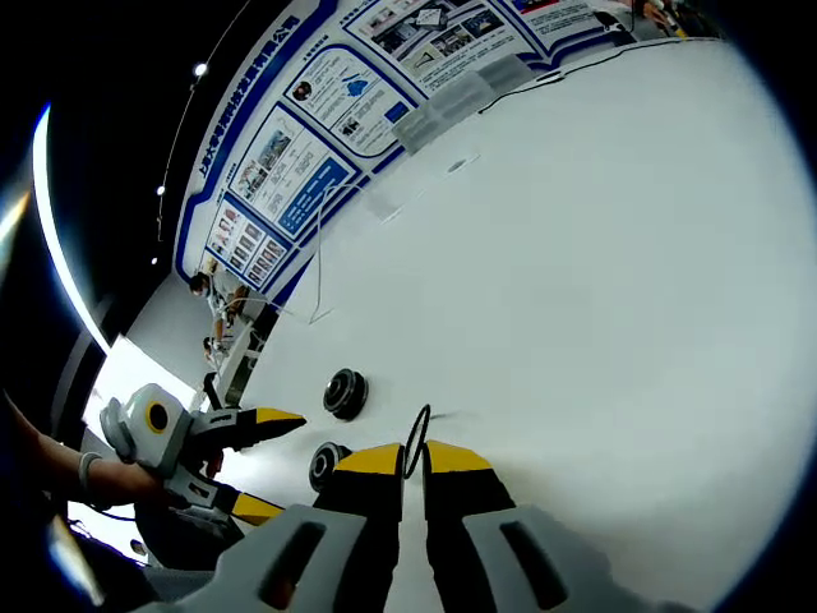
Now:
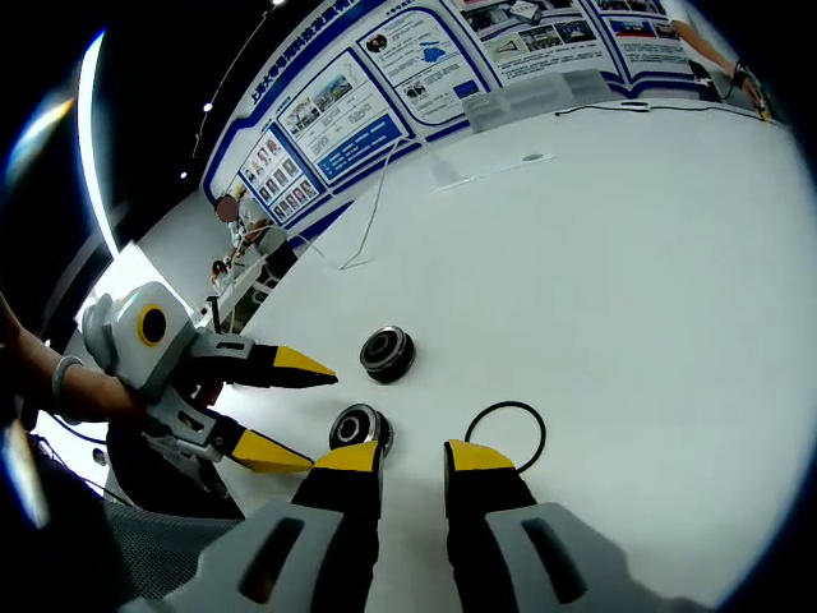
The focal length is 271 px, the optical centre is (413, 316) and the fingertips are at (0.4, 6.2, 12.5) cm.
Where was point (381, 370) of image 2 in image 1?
[340, 409]
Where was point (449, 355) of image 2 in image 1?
[399, 380]
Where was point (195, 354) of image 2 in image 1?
[195, 432]
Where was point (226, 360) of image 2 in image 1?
[220, 430]
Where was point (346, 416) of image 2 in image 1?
[318, 455]
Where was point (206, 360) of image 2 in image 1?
[204, 435]
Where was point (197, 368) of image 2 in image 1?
[198, 444]
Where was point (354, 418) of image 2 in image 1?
[322, 455]
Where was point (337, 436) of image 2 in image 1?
[313, 472]
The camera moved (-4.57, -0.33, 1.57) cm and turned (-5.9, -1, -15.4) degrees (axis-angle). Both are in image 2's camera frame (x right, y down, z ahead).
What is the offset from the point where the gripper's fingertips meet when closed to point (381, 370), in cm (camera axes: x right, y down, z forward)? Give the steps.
Match in image 1: (340, 409)
Lens distortion: too large to triangulate
Depth by eye ≈ 19.3 cm
Right of the camera = (x - centre x) · depth / focal length = (381 - 413) · 19.3 / 271 = -2.3 cm
Down from the camera = (y - centre y) · depth / focal length = (370 - 316) · 19.3 / 271 = 3.8 cm
From the fingertips = (right, down, depth) - fingertips = (-2.3, 3.8, 19.3) - (0.4, 6.2, 12.5) = (-2.7, -2.4, 6.8) cm
Is that point where the fingertips would close? no
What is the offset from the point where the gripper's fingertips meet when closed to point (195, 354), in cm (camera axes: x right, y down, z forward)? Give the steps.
Match in image 1: (195, 432)
Lens distortion: too large to triangulate
Depth by eye ≈ 15.6 cm
Right of the camera ≈ -16.5 cm
Down from the camera ≈ 2.9 cm
From the fingertips = (right, down, depth) - fingertips = (-16.5, 2.9, 15.6) - (0.4, 6.2, 12.5) = (-16.9, -3.3, 3.1) cm
Is that point where the fingertips would close? no
